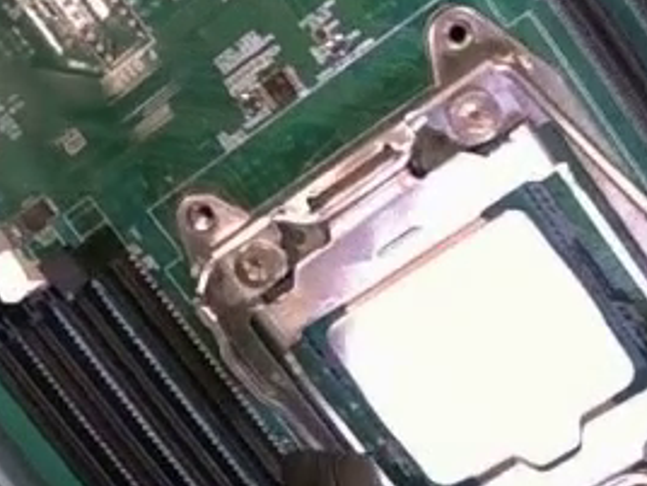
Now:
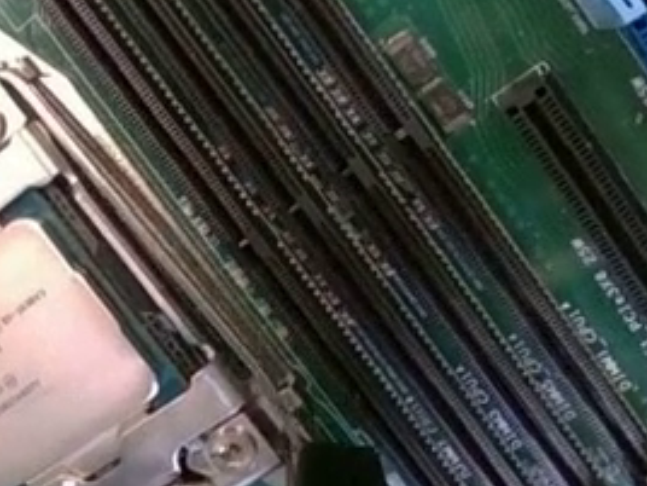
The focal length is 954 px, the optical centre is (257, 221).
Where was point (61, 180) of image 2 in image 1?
[554, 172]
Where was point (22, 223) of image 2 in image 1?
[509, 216]
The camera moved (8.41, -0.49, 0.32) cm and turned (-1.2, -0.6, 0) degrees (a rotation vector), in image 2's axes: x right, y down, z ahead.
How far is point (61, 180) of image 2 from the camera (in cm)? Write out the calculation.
In image 1: (554, 172)
Lens distortion: small
With the camera's turn undone = (554, 172) rotated by (1.2, 0.6, 0) degrees = (565, 152)
Shift in x = 565 - 61 = 504 px
Pixels from centre = 565 - 257 = 308 px
Depth = (focal length * move right - pixels from centre * move ahead) / shift = (954 * 8.41 - 308 * 0.32) / 504 = (8023.14 - 98.56) / 504 = 7924.58 / 504 = 15.7 cm
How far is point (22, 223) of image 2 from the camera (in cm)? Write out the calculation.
In image 1: (509, 216)
Lens distortion: small
With the camera's turn undone = (509, 216) rotated by (1.2, 0.6, 0) degrees = (520, 196)
Shift in x = 520 - 22 = 498 px
Pixels from centre = 520 - 257 = 263 px
Depth = (focal length * move right - pixels from centre * move ahead) / shift = (954 * 8.41 - 263 * 0.32) / 498 = (8023.14 - 84.16) / 498 = 7938.98 / 498 = 15.9 cm
